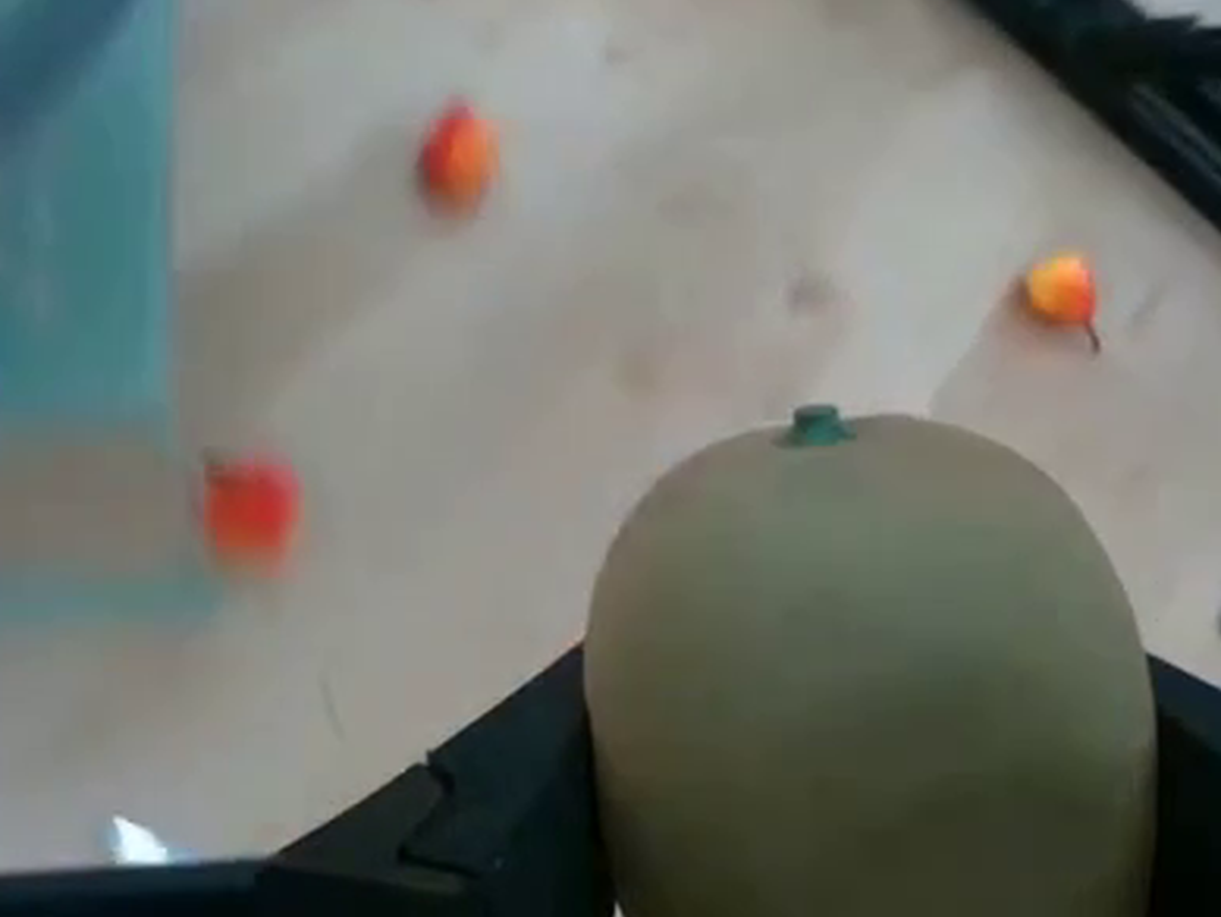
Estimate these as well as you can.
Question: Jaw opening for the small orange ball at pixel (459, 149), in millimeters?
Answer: Approx. 27mm

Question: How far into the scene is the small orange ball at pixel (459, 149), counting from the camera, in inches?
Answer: Approx. 14.5in

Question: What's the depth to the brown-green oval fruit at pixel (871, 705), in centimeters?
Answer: Approx. 7.3cm

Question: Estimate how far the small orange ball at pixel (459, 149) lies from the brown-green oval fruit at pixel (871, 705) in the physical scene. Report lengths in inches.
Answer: Approx. 13.7in

